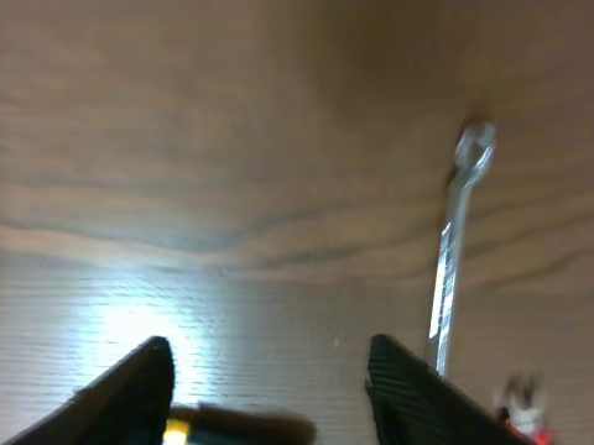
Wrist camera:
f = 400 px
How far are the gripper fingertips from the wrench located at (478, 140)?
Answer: 185 millimeters
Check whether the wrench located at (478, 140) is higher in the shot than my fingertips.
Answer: yes
